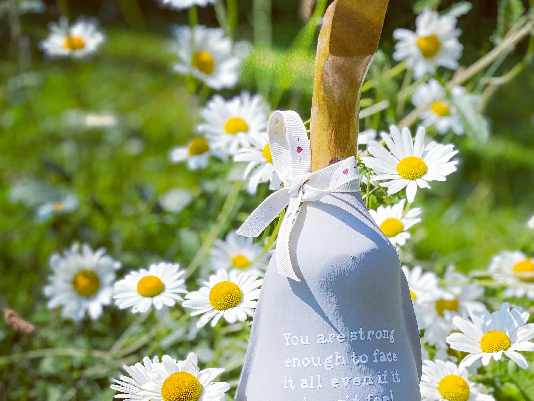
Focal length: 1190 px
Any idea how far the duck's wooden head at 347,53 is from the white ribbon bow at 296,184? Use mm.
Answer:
About 63 millimetres.
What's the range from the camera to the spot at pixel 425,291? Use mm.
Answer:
About 665 millimetres.
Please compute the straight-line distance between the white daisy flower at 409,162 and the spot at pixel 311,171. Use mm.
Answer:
66 millimetres or so.
